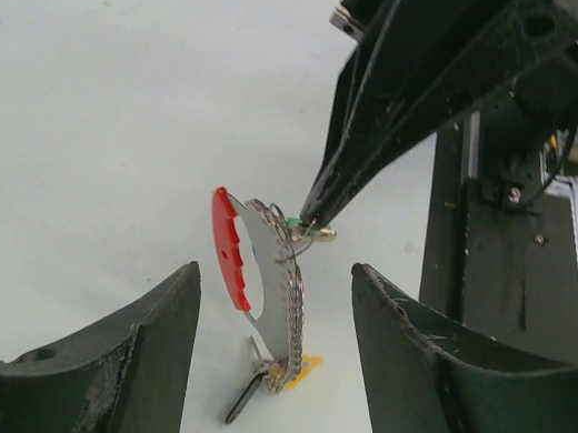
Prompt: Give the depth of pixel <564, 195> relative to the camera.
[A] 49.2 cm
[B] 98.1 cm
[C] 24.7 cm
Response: [A]

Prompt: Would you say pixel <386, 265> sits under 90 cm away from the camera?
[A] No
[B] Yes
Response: [B]

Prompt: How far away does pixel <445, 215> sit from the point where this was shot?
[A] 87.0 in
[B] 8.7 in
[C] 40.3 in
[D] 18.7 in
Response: [D]

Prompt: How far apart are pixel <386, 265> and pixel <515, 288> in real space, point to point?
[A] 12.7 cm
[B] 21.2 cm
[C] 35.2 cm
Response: [A]

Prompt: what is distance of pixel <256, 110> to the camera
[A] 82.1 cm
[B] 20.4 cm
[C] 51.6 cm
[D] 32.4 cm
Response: [C]

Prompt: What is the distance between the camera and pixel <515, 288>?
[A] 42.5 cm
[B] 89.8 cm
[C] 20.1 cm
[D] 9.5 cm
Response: [A]

